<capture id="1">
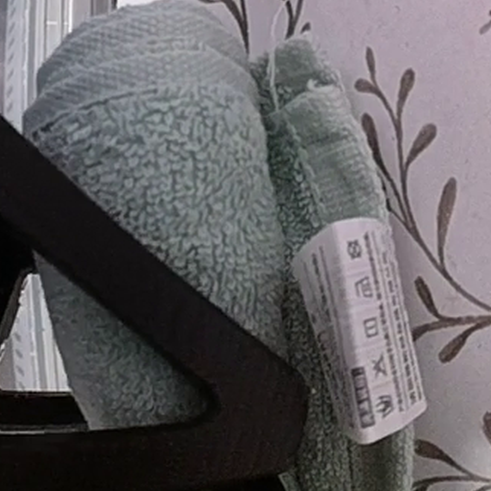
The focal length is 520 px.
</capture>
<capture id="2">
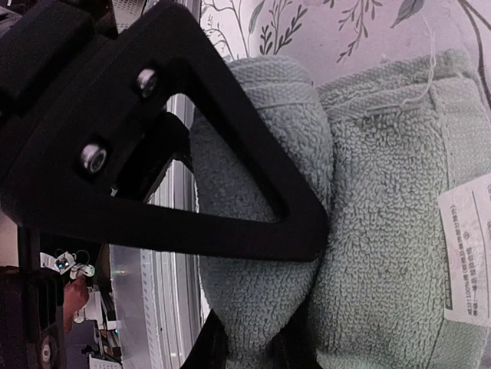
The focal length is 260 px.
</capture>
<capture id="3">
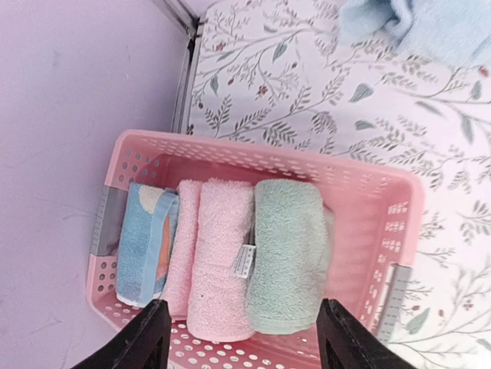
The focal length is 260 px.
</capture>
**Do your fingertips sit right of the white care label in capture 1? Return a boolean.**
false

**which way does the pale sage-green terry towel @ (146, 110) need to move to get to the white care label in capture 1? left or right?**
right

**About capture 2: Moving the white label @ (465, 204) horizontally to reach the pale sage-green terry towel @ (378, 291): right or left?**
left

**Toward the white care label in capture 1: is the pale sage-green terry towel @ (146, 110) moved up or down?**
down

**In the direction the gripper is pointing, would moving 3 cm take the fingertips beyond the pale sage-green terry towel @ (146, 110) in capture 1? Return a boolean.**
true

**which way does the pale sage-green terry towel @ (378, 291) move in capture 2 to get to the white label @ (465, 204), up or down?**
up

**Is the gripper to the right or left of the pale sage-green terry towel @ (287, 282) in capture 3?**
left

